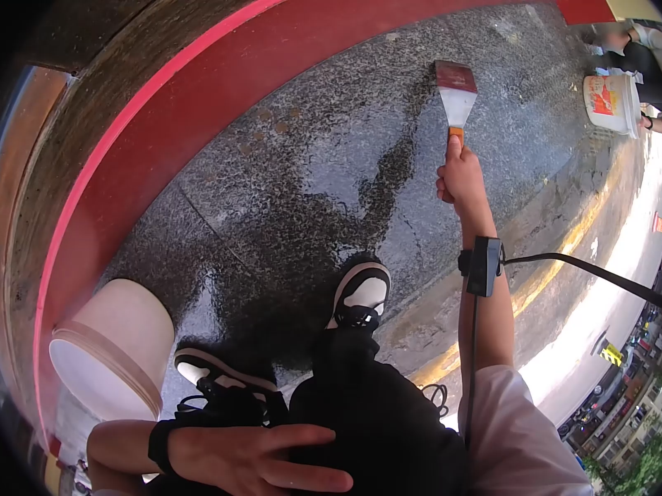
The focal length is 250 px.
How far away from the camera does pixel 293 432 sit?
11.9cm

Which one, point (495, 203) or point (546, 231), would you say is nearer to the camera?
point (495, 203)

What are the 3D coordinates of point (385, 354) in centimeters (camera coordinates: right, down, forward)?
(18.2, 36.4, 79.4)

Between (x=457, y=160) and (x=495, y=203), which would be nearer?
(x=457, y=160)

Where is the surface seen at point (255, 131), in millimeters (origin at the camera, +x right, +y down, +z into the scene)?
(-123, -184, 359)

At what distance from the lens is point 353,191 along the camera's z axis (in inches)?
16.88

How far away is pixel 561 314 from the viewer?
96.8cm

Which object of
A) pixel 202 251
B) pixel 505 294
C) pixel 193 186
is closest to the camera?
pixel 505 294

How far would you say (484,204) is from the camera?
281 millimetres

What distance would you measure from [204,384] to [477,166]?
2.133 feet

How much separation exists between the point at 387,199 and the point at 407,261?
0.141 meters

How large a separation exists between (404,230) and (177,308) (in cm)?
48.5

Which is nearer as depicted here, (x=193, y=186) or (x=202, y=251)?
(x=193, y=186)

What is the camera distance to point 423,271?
0.520 m

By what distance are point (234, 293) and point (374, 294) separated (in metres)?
0.262

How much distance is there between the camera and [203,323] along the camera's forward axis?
1.522 feet

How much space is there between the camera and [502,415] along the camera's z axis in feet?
0.499

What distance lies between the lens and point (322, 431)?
0.119 meters

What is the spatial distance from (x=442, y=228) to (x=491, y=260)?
0.265 m

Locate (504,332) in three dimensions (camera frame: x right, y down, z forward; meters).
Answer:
(0.213, 0.106, 0.248)

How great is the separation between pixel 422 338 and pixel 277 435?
30.84 inches

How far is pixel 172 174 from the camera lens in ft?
1.146

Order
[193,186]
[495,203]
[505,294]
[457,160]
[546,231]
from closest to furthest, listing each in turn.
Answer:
[505,294], [457,160], [193,186], [495,203], [546,231]
